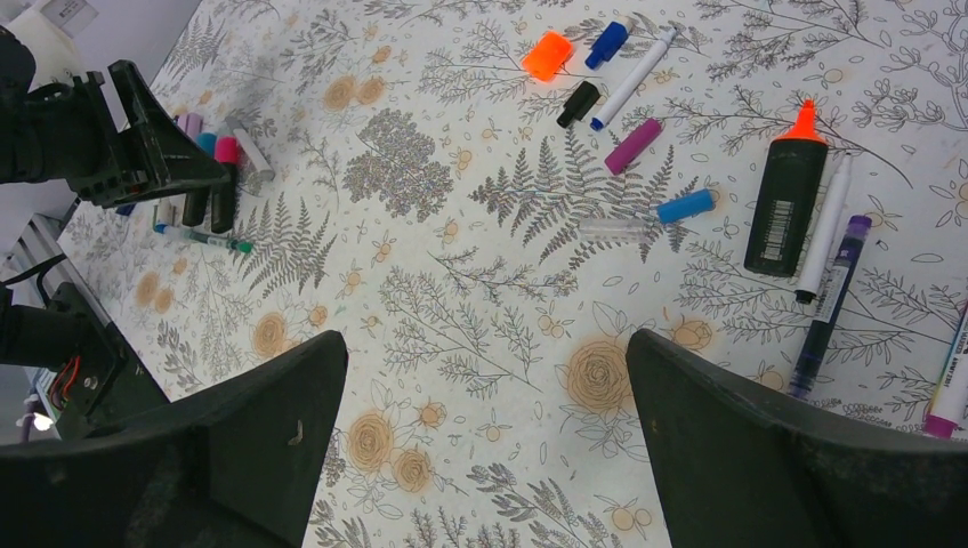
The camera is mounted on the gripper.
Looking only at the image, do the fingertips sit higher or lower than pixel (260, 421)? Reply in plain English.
The fingertips are higher in the image.
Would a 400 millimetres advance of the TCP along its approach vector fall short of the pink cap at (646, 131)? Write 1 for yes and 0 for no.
0
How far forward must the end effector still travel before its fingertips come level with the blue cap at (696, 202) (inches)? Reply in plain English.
For the fingertips to be even with the blue cap at (696, 202), the arm must advance 5.3 inches.
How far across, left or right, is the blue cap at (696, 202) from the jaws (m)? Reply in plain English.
The lateral offset of the blue cap at (696, 202) from the gripper fingertips is 0.121 metres to the right.
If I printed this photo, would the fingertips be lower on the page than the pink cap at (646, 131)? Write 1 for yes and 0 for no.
1.
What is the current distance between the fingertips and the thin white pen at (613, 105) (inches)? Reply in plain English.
The gap between the jaw tips and the thin white pen at (613, 105) is about 9.5 inches.
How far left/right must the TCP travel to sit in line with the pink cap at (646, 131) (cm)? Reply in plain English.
The lateral shift required before the jaws line up with the pink cap at (646, 131) is 10.1 centimetres to the right.
